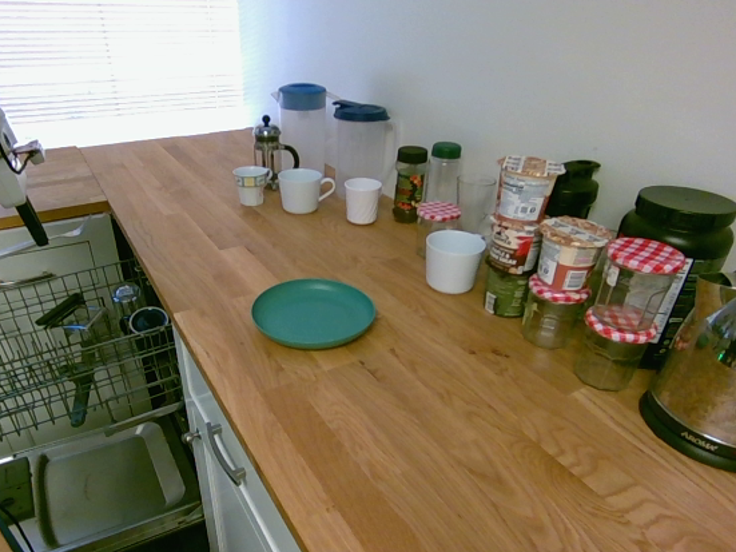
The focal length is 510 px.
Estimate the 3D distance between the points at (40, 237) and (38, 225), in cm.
2.5
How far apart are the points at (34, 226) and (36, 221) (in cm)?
1.2
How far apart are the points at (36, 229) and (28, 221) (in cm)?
2.0
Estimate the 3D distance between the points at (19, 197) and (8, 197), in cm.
1.5
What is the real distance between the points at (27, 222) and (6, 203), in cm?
10.1
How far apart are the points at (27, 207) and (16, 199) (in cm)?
8.6
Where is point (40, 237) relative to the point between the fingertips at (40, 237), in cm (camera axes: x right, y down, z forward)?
0.5, 0.1, -0.9
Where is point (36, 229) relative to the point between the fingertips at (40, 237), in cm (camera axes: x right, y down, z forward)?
0.4, -1.1, -2.1
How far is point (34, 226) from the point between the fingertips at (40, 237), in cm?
3.0
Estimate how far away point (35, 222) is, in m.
0.95
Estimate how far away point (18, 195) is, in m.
0.84
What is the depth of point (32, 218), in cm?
94.0
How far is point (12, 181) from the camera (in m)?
0.83
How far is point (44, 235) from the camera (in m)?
0.97
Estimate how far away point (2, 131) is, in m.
0.84
